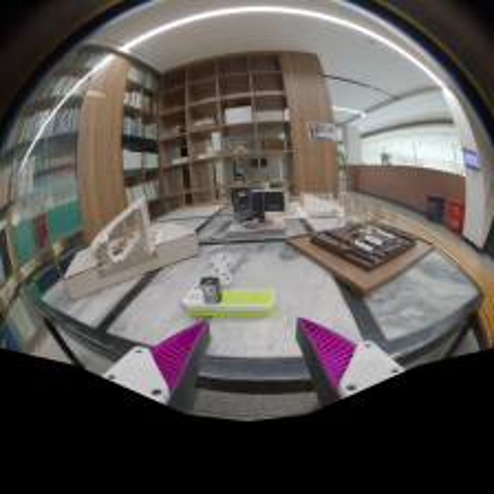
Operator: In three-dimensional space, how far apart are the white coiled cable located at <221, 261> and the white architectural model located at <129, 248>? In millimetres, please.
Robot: 328 millimeters.
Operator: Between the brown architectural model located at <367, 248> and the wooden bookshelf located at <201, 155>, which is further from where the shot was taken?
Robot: The wooden bookshelf.
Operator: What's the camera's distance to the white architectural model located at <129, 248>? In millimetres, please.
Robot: 572 millimeters.
